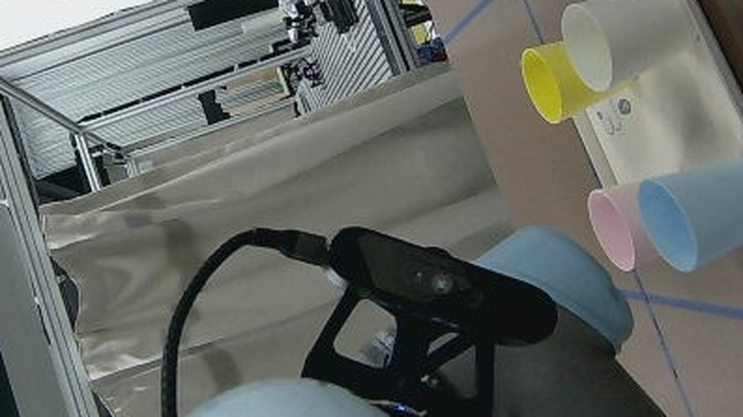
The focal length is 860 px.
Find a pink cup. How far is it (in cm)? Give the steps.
Position in the image: (614, 212)
Opposite edges: (611, 188), (632, 267)
Span in pixels = √((632 - 611)² + (267 - 188)²) = 82 px
Real span ≈ 7.2 cm
Distance = focal length · real span / span in pixels = 860 · 7.2 / 82 = 75.5 cm
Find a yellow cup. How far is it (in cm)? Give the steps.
Position in the image: (556, 90)
Opposite edges: (548, 45), (579, 108)
Span in pixels = √((579 - 548)² + (108 - 45)²) = 70 px
Real span ≈ 6.5 cm
Distance = focal length · real span / span in pixels = 860 · 6.5 / 70 = 79.9 cm
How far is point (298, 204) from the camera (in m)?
1.982
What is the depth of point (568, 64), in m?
0.785
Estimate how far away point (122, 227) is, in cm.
195.0
